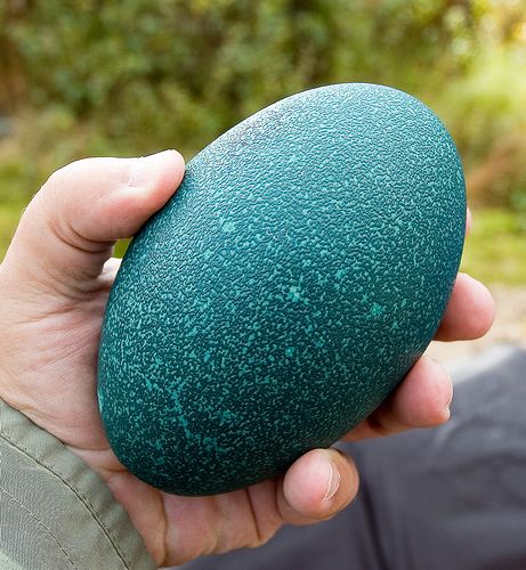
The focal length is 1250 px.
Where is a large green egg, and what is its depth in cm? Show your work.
Location: (280, 286)
Edges: (136, 474), (423, 105)
Size in pixels = √((423 − 136)² + (474 − 105)²) = 467 px
Physical size ≈ 12.8 cm
Distance = focal length × physical size ÷ size in pixels = 1250 × 12.8 ÷ 467 = 34.3 cm
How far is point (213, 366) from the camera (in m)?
0.337
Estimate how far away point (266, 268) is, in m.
0.335
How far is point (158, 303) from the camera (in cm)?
34.2
